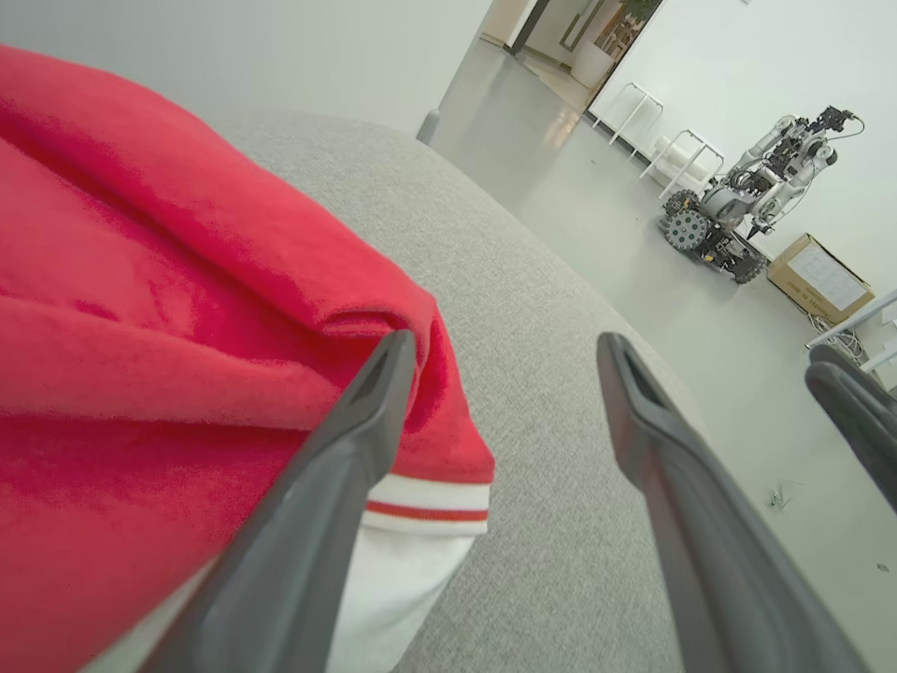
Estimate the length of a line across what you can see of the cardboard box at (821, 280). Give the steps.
Real span: about 36.7 cm
Edges: (800, 305), (838, 261)
Span in pixels = sqrt((838 - 800)^2 + (305 - 261)^2) = 58 px
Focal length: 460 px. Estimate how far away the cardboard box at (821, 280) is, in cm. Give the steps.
Distance = focal length * real span / span in pixels = 460 * 36.7 / 58 = 291.1 cm
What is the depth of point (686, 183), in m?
3.36
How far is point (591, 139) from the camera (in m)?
3.44
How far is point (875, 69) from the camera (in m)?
2.79
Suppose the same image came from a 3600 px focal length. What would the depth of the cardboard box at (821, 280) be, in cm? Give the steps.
Distance = focal length * real span / span in pixels = 3600 * 36.7 / 58 = 2277.9 cm
